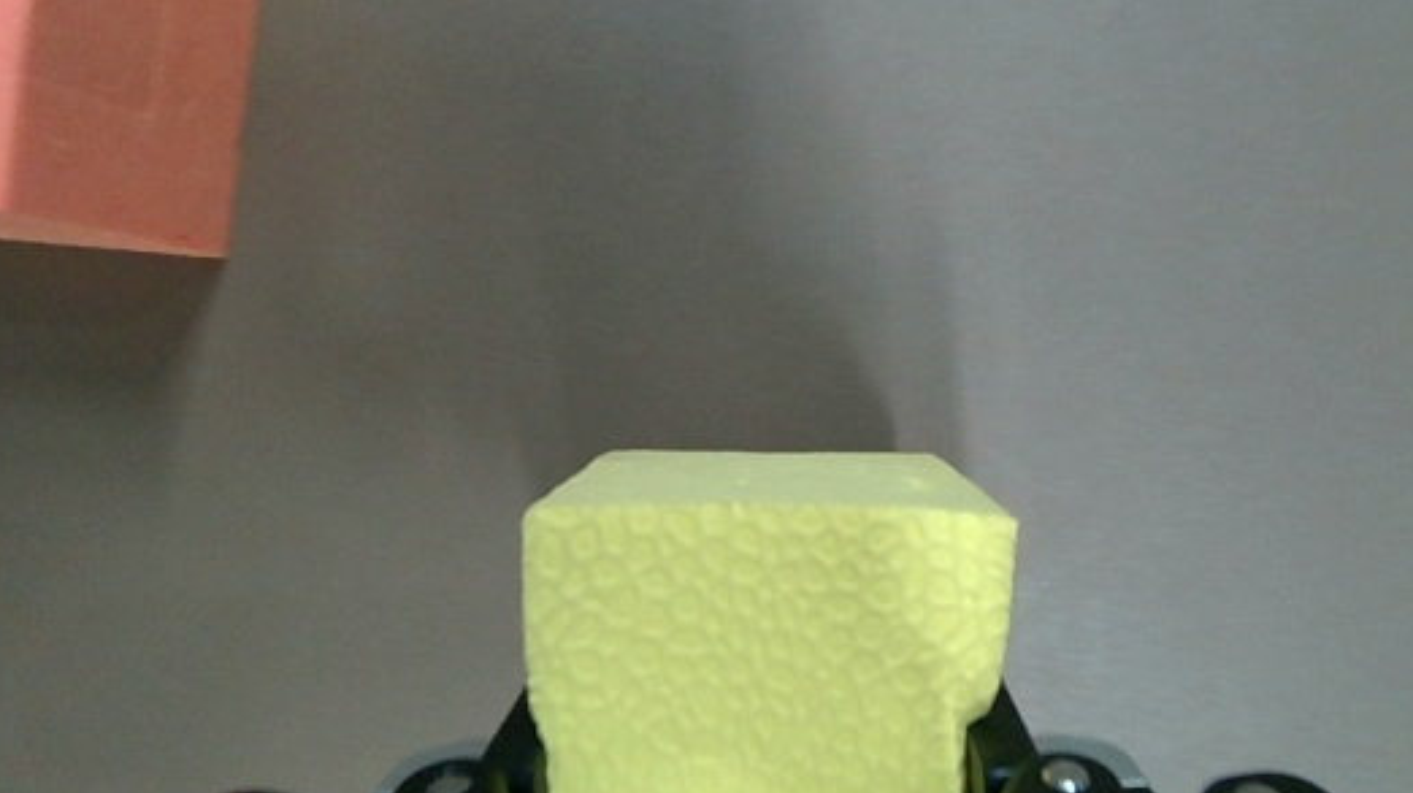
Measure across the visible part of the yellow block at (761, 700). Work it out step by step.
Physical span ≈ 5.4 cm
Edges: (531, 700), (989, 700)
Apparent span = 989 - 531 = 458 px
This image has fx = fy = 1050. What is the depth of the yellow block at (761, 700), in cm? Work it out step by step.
Depth = focal length · physical span / apparent span = 1050 · 5.4 / 458 = 12.4 cm
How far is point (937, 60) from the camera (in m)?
0.215
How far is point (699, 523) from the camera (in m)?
0.121
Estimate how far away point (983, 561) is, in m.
0.123
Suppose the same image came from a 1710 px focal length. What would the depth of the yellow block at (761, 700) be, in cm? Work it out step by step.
Depth = focal length · physical span / apparent span = 1710 · 5.4 / 458 = 20.2 cm
